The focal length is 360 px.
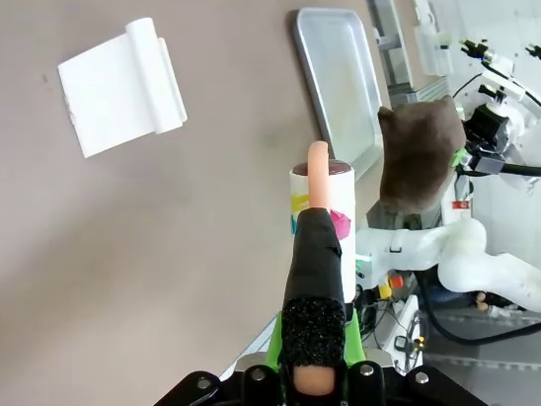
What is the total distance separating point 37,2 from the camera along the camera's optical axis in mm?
273

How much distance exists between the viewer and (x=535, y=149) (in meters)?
0.512

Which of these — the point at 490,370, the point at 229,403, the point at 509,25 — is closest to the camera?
the point at 229,403

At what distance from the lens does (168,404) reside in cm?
8.4

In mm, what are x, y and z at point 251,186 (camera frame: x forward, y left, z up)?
(526, 28, 25)

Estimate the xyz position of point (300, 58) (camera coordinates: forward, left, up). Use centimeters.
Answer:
(62.8, -5.4, 26.7)

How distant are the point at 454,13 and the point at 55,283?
394.9 cm

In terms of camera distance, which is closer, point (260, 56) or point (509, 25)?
point (260, 56)

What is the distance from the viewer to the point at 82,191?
331 millimetres

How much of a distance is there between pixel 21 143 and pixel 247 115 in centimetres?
32.3

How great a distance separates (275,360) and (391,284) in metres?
1.098

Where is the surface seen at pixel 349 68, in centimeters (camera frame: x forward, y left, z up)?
(78.1, -18.1, 31.3)

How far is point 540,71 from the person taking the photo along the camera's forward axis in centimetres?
268.8

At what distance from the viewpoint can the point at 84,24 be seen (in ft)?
1.055

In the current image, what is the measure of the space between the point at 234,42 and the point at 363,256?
68.4 cm

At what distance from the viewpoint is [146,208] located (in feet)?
1.285

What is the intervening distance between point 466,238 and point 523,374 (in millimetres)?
2489

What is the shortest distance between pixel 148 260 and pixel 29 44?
271mm

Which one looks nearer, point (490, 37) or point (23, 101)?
point (23, 101)

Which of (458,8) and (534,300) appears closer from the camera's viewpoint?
(534,300)

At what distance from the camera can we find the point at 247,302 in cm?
51.5

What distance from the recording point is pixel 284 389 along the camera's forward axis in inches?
3.97

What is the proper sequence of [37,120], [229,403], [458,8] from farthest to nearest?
[458,8]
[37,120]
[229,403]
